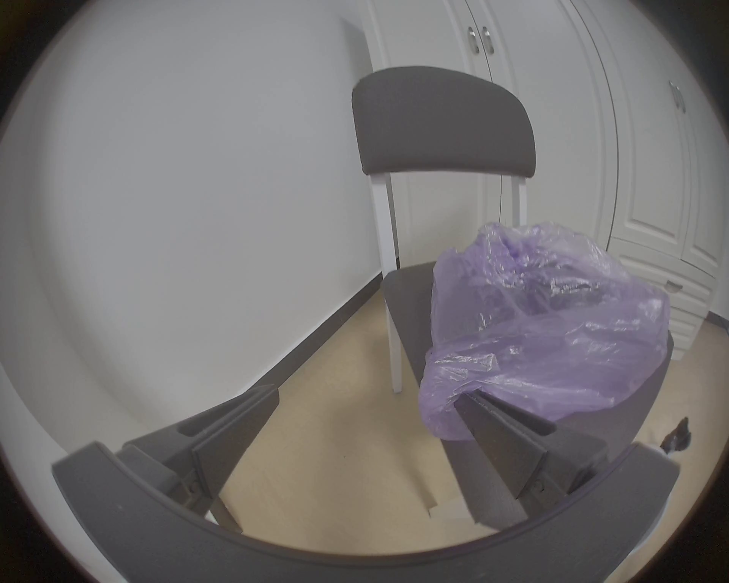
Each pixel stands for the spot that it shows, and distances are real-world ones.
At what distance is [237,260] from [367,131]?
0.464 meters

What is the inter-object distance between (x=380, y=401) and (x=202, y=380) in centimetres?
54.0

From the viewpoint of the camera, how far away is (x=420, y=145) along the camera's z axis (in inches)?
10.30

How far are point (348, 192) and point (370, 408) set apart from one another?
0.847 m

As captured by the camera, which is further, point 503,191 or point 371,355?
point 371,355

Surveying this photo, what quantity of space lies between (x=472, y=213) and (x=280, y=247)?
2.150ft

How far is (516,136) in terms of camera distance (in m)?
0.264

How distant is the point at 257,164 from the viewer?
1.553 ft

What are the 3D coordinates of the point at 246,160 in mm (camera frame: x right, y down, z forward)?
(-336, -377, 444)

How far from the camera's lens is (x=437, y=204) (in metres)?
0.648

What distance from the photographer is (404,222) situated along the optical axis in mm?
755

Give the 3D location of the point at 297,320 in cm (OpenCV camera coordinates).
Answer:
(-25.0, 10.5, 70.6)

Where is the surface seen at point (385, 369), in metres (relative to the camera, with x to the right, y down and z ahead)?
(0.077, 0.275, 0.672)

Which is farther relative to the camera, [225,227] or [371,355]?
[371,355]

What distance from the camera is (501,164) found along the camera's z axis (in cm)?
29.3

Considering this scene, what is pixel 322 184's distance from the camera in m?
0.688

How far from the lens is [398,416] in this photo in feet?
1.689

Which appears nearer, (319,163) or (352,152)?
(319,163)

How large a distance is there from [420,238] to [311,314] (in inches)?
20.60

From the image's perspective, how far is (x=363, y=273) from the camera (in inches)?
39.76

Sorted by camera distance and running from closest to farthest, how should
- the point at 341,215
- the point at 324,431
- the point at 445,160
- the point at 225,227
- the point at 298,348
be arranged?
the point at 445,160 → the point at 225,227 → the point at 324,431 → the point at 298,348 → the point at 341,215

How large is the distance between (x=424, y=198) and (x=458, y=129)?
0.415 metres

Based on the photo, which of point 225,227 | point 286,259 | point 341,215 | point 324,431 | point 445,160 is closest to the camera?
point 445,160
